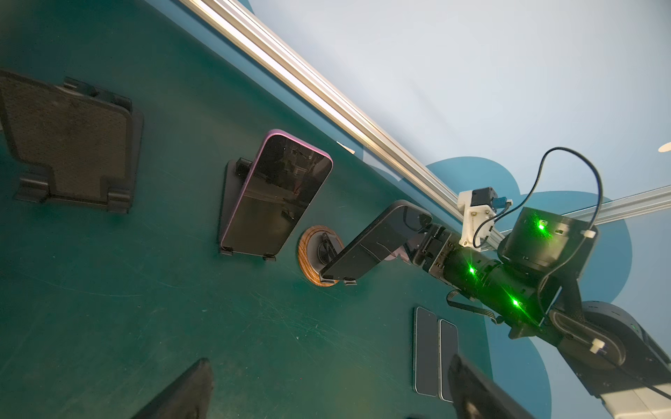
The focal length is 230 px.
Estimate the true distance between the empty black stand @ (x=69, y=145) and the black phone @ (x=370, y=243).
(A) 27.6 cm
(B) 18.0 cm
(C) 64.4 cm
(D) 42.1 cm
Answer: A
Do you know how wide the purple-edged phone @ (x=276, y=196) is?
(A) 3.2 cm
(B) 32.5 cm
(C) 7.0 cm
(D) 15.0 cm
Answer: C
How far away from the viewer does the black phone @ (x=370, y=243) sit?
(A) 18.3 cm
(B) 27.7 cm
Answer: B
